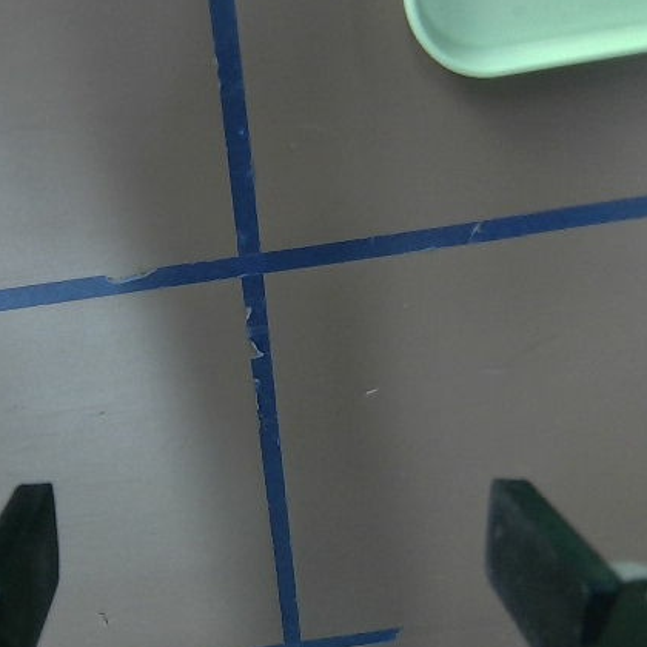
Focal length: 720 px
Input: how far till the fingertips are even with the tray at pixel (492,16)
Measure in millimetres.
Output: about 153 mm
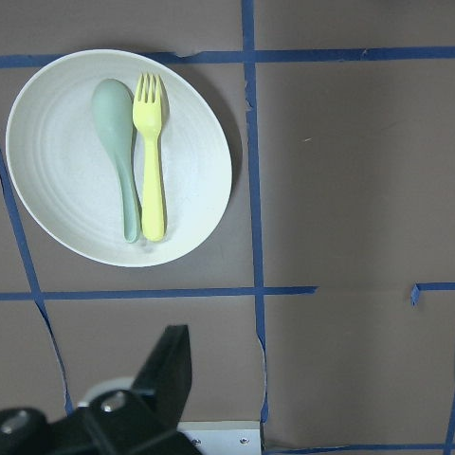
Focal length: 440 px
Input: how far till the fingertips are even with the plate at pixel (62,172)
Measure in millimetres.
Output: about 267 mm
